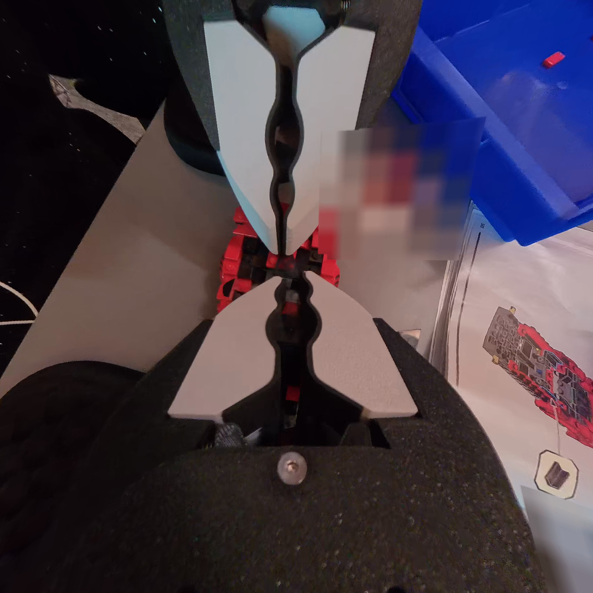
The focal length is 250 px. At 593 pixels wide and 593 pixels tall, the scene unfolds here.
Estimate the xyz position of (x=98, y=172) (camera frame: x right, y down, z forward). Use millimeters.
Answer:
(-180, -113, 226)

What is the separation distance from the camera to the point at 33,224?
7.35 inches

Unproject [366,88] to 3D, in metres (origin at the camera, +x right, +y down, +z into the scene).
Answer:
(0.027, -0.080, 0.096)

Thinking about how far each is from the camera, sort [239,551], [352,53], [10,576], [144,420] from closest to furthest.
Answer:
[239,551]
[144,420]
[352,53]
[10,576]

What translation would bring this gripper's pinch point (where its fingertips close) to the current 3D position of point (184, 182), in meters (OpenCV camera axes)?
(-0.083, -0.076, 0.045)

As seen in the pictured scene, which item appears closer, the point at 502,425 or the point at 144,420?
the point at 144,420

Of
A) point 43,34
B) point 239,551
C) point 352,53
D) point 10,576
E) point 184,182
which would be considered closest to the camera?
point 239,551

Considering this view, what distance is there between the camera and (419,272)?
6.95 inches

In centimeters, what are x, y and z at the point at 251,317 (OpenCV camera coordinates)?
(-1.7, 0.8, 9.6)

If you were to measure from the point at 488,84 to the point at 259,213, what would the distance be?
24.4cm

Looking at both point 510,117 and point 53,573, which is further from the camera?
point 510,117

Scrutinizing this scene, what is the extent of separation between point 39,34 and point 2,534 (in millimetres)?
354

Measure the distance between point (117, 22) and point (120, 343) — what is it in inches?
10.40

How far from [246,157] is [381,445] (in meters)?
0.117

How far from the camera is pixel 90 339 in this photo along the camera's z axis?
16.1 cm

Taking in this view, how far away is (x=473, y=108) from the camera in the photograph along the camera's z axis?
0.142 metres

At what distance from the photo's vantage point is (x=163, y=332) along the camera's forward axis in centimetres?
16.3

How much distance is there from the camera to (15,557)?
11.7cm

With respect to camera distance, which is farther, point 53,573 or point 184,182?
point 184,182

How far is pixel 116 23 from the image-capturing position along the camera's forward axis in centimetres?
20.6

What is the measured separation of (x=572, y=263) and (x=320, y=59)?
217 millimetres

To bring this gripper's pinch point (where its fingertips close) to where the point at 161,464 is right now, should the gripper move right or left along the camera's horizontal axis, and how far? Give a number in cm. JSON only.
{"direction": "left", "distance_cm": 2.6}

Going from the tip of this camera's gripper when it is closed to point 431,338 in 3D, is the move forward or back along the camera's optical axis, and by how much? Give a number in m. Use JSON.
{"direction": "forward", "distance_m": 0.023}

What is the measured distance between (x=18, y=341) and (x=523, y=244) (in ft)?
1.152

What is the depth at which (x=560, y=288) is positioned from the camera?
173 millimetres

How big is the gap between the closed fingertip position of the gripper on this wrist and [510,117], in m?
0.230

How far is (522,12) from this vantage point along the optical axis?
0.752 feet
